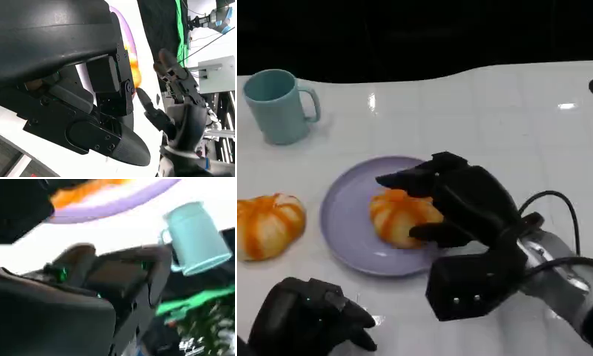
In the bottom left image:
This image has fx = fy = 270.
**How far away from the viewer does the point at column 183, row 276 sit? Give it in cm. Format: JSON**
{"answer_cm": 91.9}

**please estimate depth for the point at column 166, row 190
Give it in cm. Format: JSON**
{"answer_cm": 28.3}

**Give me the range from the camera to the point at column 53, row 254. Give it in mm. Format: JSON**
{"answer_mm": 422}

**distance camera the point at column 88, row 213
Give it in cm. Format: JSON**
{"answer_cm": 28.5}

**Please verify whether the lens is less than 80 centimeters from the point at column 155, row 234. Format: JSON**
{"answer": true}

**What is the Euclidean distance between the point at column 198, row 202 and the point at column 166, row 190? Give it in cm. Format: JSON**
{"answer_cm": 14.8}

